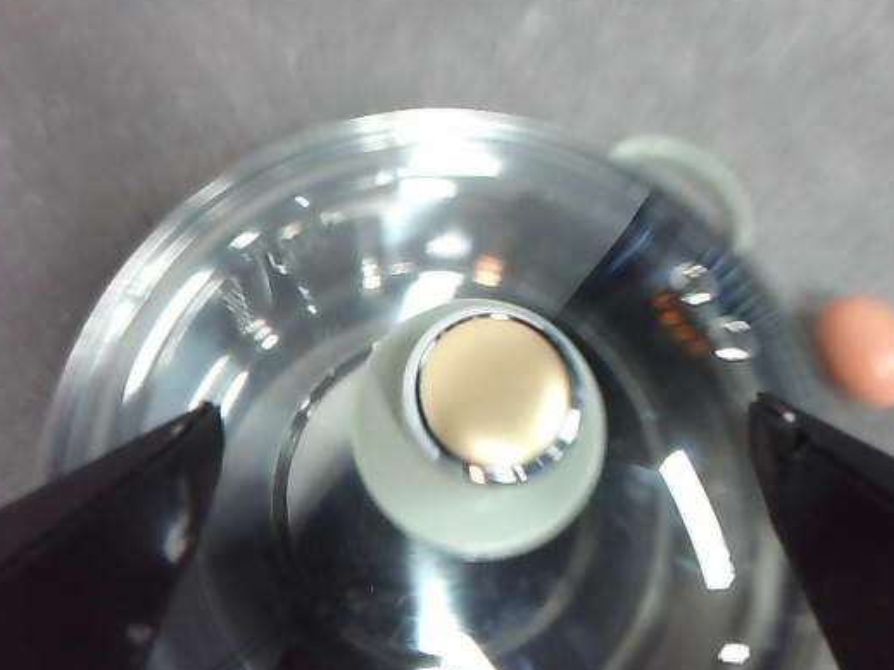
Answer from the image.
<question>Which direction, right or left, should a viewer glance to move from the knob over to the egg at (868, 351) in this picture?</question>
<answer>Right</answer>
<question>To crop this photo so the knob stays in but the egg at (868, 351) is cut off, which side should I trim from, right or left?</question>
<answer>Right</answer>
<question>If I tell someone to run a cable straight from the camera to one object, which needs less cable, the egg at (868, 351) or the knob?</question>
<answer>The knob</answer>
